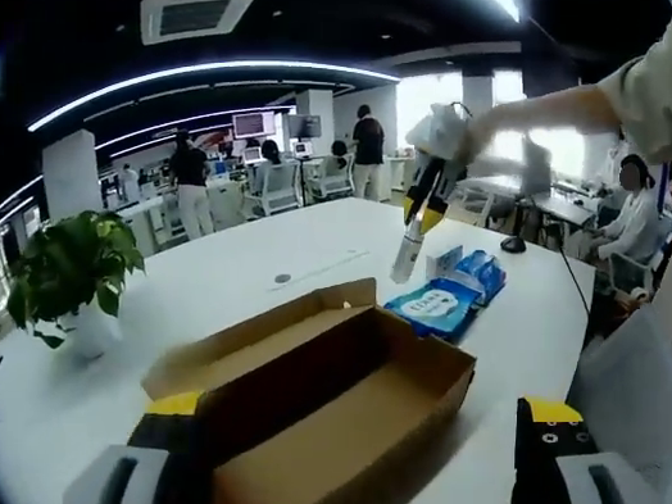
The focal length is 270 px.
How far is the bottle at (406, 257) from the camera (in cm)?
48.0
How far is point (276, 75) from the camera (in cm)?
376.8
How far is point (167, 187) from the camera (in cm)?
215.9
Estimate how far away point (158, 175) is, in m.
4.192
